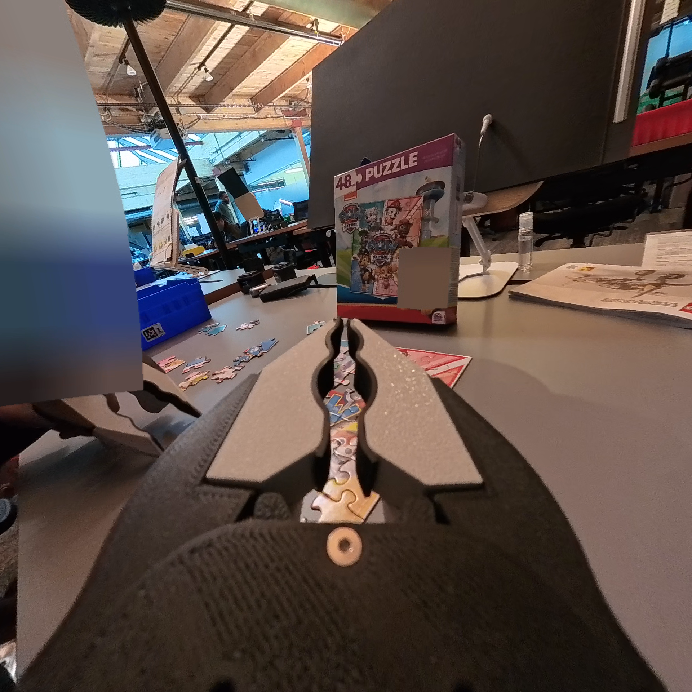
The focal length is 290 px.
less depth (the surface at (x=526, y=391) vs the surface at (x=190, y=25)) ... the surface at (x=526, y=391)
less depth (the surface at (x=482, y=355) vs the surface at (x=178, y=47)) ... the surface at (x=482, y=355)
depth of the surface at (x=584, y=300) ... 338 millimetres
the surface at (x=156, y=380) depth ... 321 millimetres
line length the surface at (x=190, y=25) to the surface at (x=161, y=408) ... 5843 millimetres
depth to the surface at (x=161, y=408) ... 346 millimetres
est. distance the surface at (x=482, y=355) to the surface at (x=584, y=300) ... 151 millimetres
